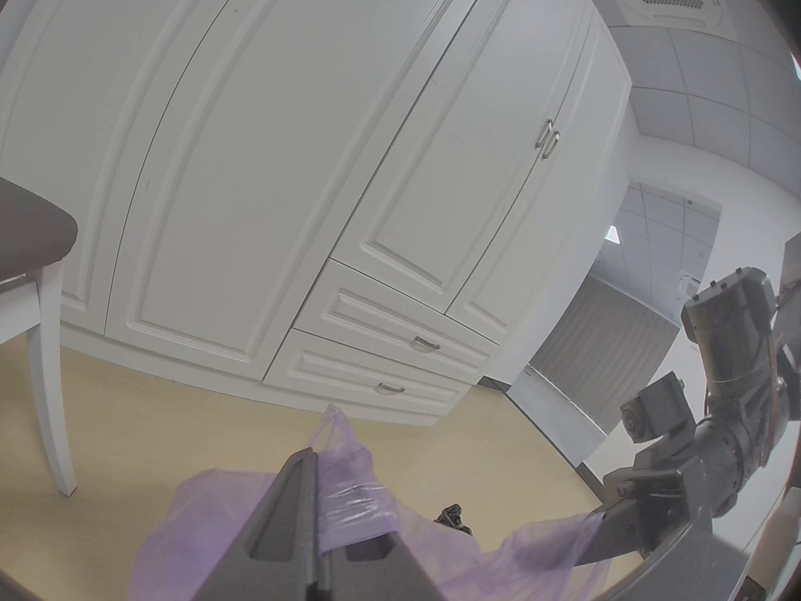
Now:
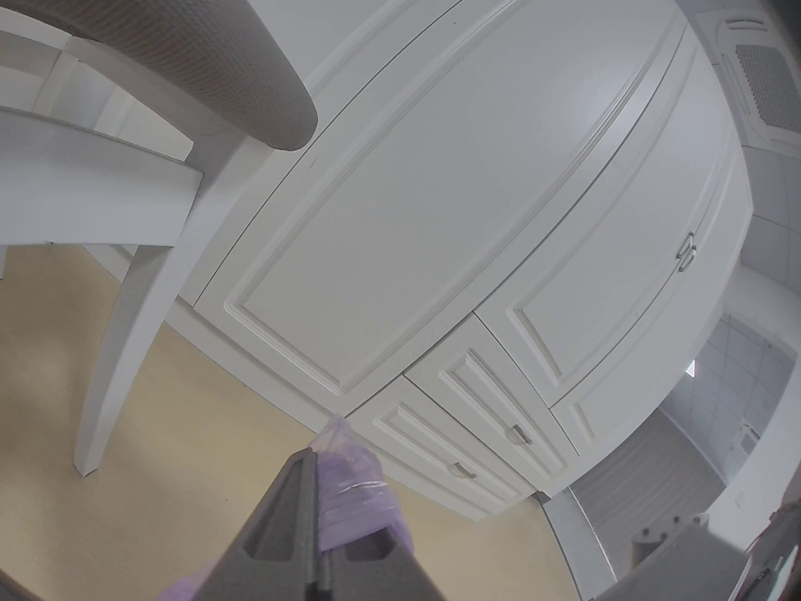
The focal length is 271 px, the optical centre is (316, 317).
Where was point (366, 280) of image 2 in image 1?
[226, 263]
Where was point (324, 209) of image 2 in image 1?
[170, 218]
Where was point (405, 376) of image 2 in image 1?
[295, 328]
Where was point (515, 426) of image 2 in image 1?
[417, 338]
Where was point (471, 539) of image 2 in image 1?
[429, 443]
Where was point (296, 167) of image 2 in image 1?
[135, 193]
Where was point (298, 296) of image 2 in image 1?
[179, 294]
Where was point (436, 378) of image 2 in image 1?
[322, 321]
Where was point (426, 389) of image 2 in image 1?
[319, 332]
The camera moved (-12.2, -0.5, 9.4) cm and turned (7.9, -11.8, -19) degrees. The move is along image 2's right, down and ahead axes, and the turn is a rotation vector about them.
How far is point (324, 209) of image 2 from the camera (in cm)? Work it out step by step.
Same point in image 1: (170, 218)
Lens distortion: too large to triangulate
Depth ≈ 41.9 cm
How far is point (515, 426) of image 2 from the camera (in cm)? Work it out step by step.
Same point in image 1: (417, 338)
Lens distortion: too large to triangulate
Depth ≈ 55.5 cm
